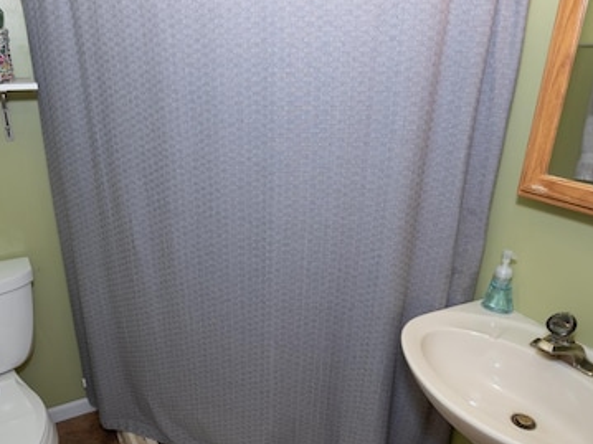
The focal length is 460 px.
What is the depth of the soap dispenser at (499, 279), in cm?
129.1
